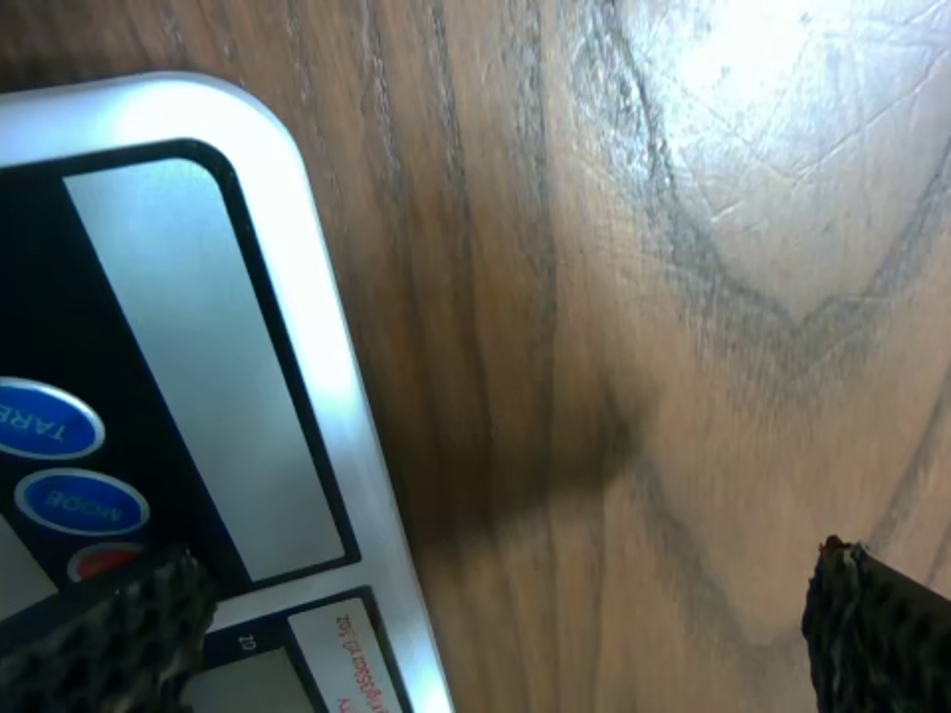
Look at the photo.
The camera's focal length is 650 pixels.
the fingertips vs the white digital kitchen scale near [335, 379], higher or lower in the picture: lower
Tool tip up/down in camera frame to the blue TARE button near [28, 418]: up
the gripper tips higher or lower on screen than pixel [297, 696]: higher
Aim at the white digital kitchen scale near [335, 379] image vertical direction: up
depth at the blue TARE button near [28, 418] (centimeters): 7.8
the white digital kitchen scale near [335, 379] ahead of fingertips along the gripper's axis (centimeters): 0.9
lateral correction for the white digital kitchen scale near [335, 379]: left
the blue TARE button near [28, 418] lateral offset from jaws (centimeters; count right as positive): -5.8
